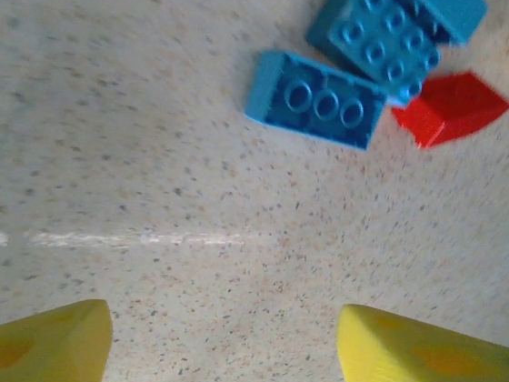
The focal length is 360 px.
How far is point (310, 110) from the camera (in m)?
0.162
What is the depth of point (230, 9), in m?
0.154
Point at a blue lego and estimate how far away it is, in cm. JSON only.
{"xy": [300, 95], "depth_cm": 15.8}
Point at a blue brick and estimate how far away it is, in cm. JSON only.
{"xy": [362, 28], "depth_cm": 15.3}
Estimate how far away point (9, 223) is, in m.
0.156
